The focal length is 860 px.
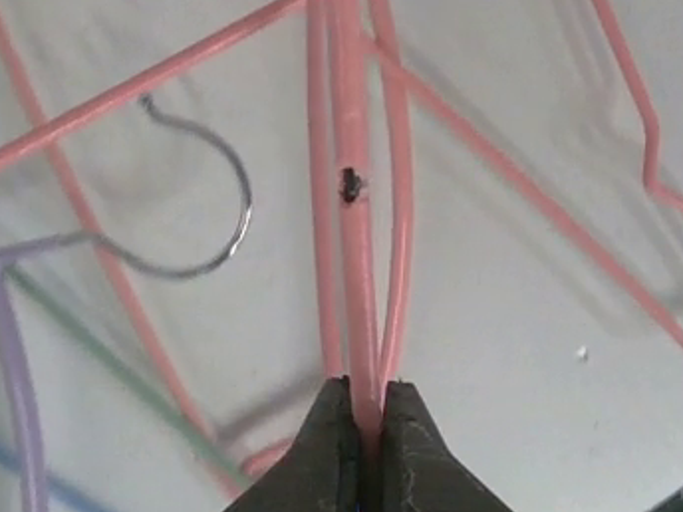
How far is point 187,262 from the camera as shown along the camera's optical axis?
290 millimetres

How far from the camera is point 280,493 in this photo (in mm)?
93

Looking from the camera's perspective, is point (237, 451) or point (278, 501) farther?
point (237, 451)

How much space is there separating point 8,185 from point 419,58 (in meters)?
0.140

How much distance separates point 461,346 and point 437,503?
0.216 meters

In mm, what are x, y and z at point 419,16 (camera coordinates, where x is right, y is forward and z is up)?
(26, 281, 78)

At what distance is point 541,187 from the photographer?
0.964 ft

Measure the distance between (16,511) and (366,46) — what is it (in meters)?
0.201

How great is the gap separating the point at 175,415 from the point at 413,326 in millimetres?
89

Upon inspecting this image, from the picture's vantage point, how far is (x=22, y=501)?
30.0 cm

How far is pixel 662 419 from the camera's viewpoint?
0.313 meters

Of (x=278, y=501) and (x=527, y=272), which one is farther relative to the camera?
(x=527, y=272)

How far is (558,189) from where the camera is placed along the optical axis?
0.294m

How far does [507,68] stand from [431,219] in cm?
5.6

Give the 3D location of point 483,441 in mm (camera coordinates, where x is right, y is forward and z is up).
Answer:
(53, 309, -68)

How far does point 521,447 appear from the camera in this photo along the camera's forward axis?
0.311m

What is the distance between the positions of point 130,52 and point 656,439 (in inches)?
9.13

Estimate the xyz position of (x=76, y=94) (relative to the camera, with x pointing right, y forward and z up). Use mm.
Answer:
(-84, 278, 51)

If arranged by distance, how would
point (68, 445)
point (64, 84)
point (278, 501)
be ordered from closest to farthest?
point (278, 501) → point (64, 84) → point (68, 445)

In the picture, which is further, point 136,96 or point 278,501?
point 136,96

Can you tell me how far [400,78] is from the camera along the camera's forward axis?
0.932 ft

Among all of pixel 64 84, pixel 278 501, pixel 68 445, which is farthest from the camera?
pixel 68 445

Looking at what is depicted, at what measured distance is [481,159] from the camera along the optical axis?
0.291 metres
